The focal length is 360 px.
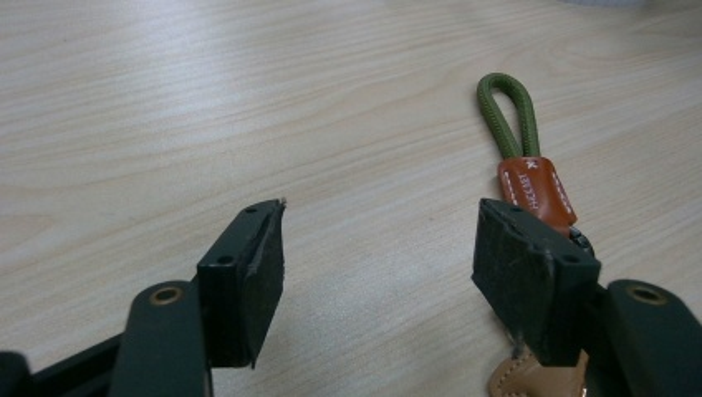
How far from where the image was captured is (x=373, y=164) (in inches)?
6.30

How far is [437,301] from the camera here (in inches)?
4.95

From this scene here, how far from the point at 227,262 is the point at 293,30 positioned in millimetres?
186

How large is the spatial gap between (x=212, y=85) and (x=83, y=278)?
10.6cm

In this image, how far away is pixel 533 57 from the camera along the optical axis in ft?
0.74

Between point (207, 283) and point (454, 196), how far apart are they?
11.4 centimetres

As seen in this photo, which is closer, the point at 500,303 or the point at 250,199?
the point at 500,303

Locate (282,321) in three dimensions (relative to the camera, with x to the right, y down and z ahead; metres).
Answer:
(-0.022, 0.040, 0.117)

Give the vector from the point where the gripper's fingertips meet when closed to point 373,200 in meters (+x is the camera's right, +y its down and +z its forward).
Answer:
(0.000, -0.007, 0.035)

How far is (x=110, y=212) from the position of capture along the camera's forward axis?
134 millimetres

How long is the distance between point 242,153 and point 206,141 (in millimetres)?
18

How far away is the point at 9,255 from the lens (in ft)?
0.40

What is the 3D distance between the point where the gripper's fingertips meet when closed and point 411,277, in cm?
3.0

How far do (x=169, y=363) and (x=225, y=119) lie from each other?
135mm

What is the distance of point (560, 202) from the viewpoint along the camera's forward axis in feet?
0.47

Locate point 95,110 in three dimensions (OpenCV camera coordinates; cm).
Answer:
(-11.7, -4.1, 16.3)

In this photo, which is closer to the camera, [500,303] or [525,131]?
[500,303]

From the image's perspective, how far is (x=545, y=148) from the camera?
0.18 m

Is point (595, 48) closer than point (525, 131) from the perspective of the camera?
No

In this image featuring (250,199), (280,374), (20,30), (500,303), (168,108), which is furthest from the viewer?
(20,30)

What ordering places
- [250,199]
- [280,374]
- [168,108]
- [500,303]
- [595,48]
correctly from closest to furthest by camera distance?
[500,303], [280,374], [250,199], [168,108], [595,48]

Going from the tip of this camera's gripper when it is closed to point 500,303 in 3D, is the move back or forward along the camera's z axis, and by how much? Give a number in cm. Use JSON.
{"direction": "back", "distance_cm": 2.8}

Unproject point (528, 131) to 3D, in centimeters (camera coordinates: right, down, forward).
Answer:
(8.5, -3.2, 17.1)

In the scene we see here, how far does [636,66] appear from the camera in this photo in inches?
9.01

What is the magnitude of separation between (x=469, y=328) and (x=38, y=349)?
134mm

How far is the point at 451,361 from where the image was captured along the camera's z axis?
11.5cm

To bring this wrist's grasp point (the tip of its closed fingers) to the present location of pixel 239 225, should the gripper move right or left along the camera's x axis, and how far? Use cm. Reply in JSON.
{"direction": "left", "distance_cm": 3.5}
